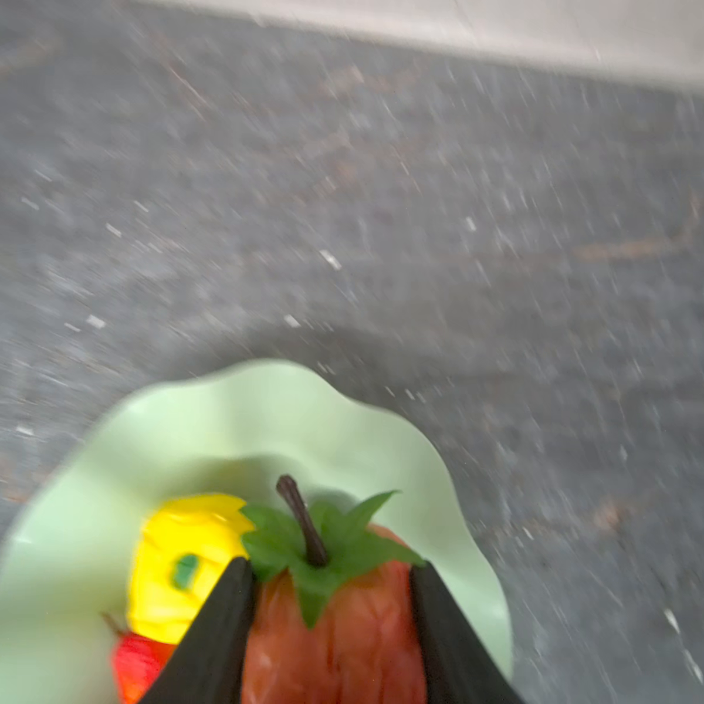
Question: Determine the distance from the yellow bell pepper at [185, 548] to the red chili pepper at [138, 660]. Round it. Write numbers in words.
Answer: six centimetres

